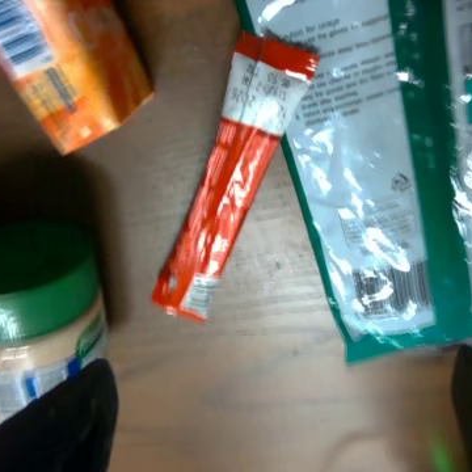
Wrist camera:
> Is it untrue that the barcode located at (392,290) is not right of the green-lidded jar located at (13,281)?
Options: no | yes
yes
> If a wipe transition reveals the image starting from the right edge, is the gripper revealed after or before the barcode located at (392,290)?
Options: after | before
after
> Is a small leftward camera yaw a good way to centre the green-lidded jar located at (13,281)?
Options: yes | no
yes
